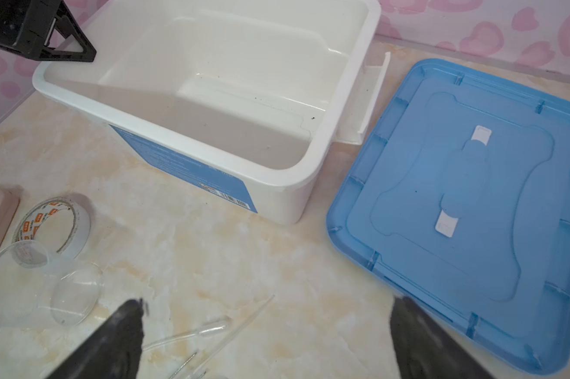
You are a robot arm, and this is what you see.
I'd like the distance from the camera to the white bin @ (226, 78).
Roughly 49.9 cm.

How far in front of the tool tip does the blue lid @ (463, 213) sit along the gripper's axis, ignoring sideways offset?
About 21.2 cm.

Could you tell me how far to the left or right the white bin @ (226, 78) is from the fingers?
From here, 6.2 cm left.

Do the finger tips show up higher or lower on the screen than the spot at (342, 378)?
The finger tips are higher in the photo.

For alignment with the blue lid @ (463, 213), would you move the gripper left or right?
Going by the photo, right.

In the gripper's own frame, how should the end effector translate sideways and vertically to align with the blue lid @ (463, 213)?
You'd move 23.7 cm right and 13.2 cm down.

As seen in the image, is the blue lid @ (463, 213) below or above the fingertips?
In the image, the blue lid @ (463, 213) is above the fingertips.

